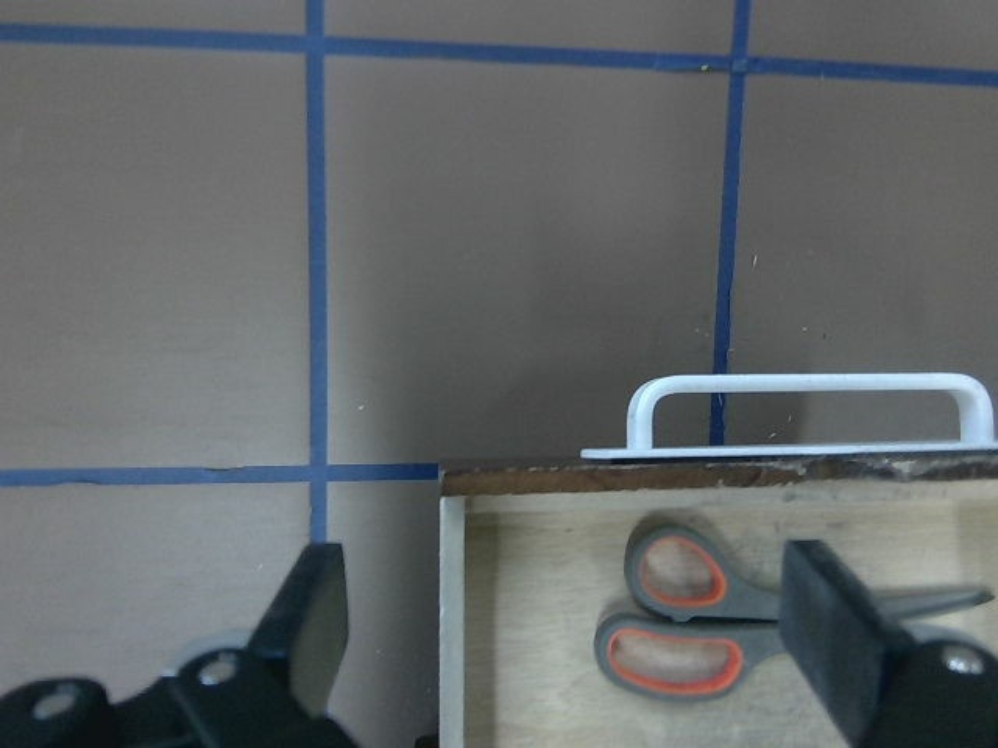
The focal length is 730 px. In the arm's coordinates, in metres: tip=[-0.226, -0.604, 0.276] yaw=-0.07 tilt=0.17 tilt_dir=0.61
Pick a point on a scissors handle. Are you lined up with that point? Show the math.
Scissors handle: pixel (671, 661)
Going straight down, the gripper lands at: (482, 390)
Offset right in the image ≈ 0.078 m
Offset up in the image ≈ -0.115 m
Image right, in the arm's axes = (cos(yaw), sin(yaw)) = (cos(-0.07), sin(-0.07)) = (0.998, -0.070)
Image up, in the arm's axes = (-sin(yaw), cos(yaw)) = (0.070, 0.998)
Move = offset right × image right + offset up × image up = 0.078 × (0.998, -0.070) + (-0.115) × (0.070, 0.998) = (0.070, -0.120) m
Target = tip + move = (-0.226, -0.604) + (0.070, -0.120) = (-0.156, -0.724) m
Distance to move = √(0.070² + (-0.120)²) = 0.139 m
Lined up (within 0.02 m)? 0.139 ≥ 0.02, so no
